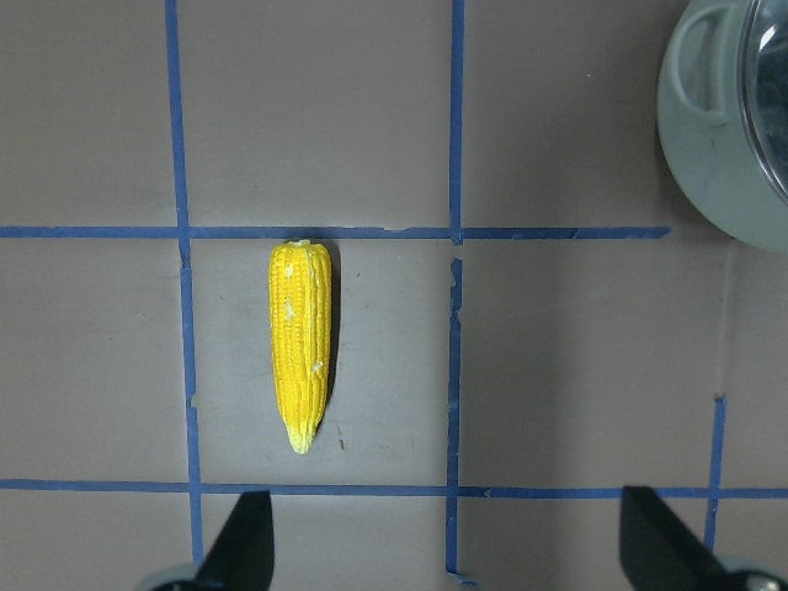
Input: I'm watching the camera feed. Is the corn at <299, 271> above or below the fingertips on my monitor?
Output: The corn at <299, 271> appears above the fingertips in the picture.
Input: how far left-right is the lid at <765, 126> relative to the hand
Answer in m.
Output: From here, 0.215 m to the right.
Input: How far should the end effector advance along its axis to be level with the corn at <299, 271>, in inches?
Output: That'd be 11.8 in.
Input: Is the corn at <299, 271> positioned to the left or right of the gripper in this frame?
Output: Left, that's it.
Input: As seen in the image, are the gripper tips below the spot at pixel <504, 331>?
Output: Yes.
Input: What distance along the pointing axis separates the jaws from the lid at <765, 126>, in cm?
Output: 21.4 cm ahead.
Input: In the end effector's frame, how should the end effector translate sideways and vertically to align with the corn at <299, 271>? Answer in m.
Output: You'd move 0.092 m to the left and 0.045 m up.
